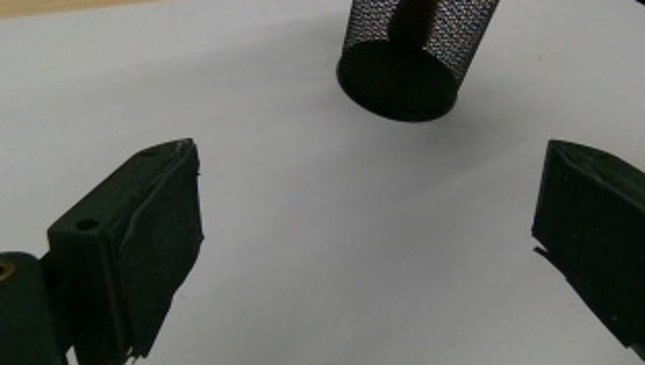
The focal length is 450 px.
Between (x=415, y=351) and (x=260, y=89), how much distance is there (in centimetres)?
17.5

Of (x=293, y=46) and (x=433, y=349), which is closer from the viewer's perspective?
(x=433, y=349)

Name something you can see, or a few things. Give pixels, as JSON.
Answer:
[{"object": "black mesh cup", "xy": [419, 42]}]

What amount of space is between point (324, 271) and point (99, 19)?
0.770 ft

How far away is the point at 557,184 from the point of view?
9.1cm

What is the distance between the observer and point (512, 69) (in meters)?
0.34

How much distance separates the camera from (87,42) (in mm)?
284

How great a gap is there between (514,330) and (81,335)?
17.7 cm

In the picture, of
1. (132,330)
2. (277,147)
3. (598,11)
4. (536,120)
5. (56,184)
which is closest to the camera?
(132,330)

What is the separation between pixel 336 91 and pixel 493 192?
0.12 metres

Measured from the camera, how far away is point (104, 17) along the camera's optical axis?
0.30 m

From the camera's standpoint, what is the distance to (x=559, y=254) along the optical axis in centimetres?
9.2

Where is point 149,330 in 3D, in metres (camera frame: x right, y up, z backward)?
(-0.029, -0.025, -0.078)

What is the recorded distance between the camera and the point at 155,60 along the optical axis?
0.28 meters

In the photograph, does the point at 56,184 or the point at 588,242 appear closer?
the point at 588,242

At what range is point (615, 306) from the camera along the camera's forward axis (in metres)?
0.08

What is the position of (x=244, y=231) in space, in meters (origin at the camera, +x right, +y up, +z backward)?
(-0.036, -0.023, -0.208)

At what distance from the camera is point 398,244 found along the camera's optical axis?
0.706 feet
